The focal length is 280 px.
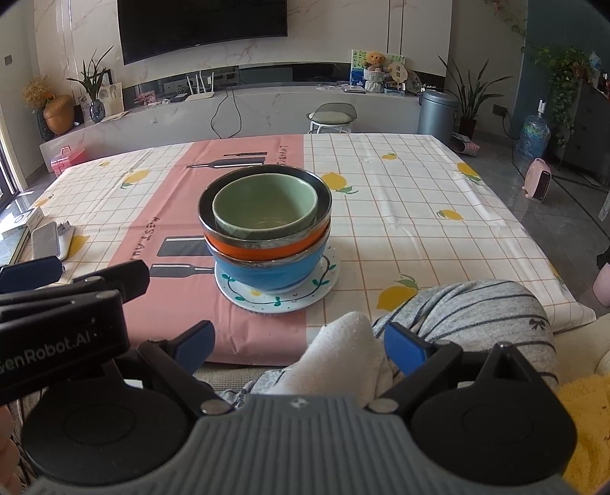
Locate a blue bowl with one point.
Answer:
(273, 272)

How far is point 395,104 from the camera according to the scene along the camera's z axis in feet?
5.312

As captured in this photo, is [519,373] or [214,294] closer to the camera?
[519,373]

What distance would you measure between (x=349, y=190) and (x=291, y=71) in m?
1.716

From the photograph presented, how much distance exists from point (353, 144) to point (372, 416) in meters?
0.680

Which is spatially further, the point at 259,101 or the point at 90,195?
the point at 259,101

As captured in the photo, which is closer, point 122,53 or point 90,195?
point 90,195

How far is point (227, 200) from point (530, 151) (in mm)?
2660

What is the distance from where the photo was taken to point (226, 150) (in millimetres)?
632

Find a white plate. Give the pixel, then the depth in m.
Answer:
(244, 293), 0.297 m

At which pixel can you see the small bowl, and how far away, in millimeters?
(265, 207), 287 millimeters

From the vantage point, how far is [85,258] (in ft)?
1.219

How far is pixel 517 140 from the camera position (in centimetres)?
187.3

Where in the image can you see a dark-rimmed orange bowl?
[267, 243]

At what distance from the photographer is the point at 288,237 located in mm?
225

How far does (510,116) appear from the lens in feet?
5.809

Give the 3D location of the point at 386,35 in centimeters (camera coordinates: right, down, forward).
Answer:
(59.6, -153.4, 147.2)

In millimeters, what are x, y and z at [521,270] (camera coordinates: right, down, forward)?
(336, 22, 340)

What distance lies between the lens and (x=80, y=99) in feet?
5.195

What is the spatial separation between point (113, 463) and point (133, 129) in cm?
222.7

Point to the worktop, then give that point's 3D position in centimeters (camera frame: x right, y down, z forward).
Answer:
(419, 213), at (19.7, -7.2, 44.2)

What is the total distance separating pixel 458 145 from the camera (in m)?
1.627

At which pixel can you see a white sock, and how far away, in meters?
[343,350], 0.161 meters
